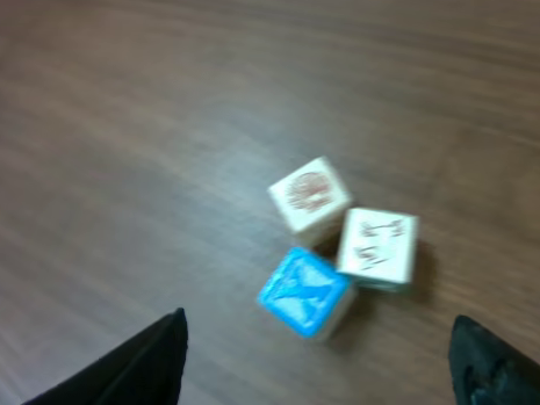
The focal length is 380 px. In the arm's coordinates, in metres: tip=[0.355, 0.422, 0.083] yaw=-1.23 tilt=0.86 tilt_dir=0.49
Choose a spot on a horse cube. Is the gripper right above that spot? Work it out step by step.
Horse cube: at (380, 234)
Where the gripper would land: (352, 346)
Error right in the picture ≈ 0.017 m
Error up in the picture ≈ 0.044 m
Picture right, in the arm's axes = (cos(yaw), sin(yaw)) = (cos(-1.23), sin(-1.23)) = (0.334, -0.942)
Picture up, in the arm's axes = (-sin(yaw), cos(yaw)) = (0.942, 0.334)
Move = error right × picture right + error up × picture up = 0.017 × (0.334, -0.942) + 0.044 × (0.942, 0.334) = (0.047, -0.001) m
Goal = tip + move = (0.355, 0.422) + (0.047, -0.001) = (0.402, 0.421) m
Distance to move = √(0.047² + (-0.001)²) = 0.047 m
Lined up (within 0.02 m)? 0.047 ≥ 0.02, so no
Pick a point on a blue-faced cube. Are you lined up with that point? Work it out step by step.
Blue-faced cube: at (307, 295)
Where the gripper would land: (352, 346)
Error right in the picture ≈ -0.015 m
Error up in the picture ≈ 0.019 m
Picture right, in the arm's axes = (cos(yaw), sin(yaw)) = (cos(-1.23), sin(-1.23)) = (0.334, -0.942)
Picture up, in the arm's axes = (-sin(yaw), cos(yaw)) = (0.942, 0.334)
Move = error right × picture right + error up × picture up = -0.015 × (0.334, -0.942) + 0.019 × (0.942, 0.334) = (0.013, 0.020) m
Goal = tip + move = (0.355, 0.422) + (0.013, 0.020) = (0.368, 0.442) m
Distance to move = √(0.013² + 0.020²) = 0.024 m
Lined up (within 0.02 m)? 0.024 ≥ 0.02, so no
